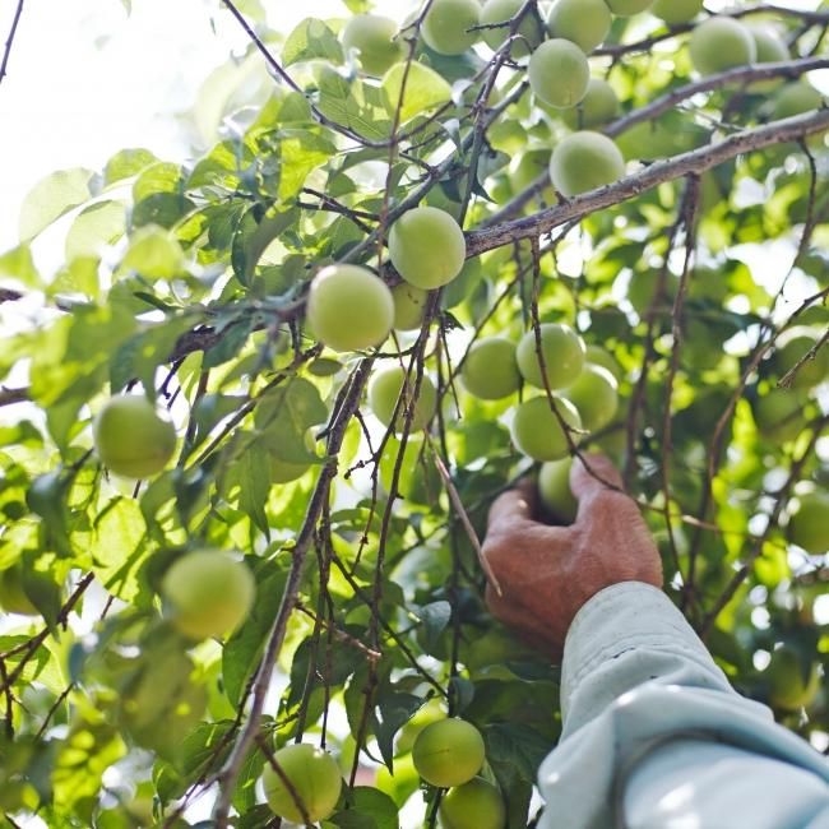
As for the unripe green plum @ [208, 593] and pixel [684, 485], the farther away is pixel [684, 485].
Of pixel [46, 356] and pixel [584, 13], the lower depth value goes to pixel [46, 356].
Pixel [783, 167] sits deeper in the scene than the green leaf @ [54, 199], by 12.0 inches.
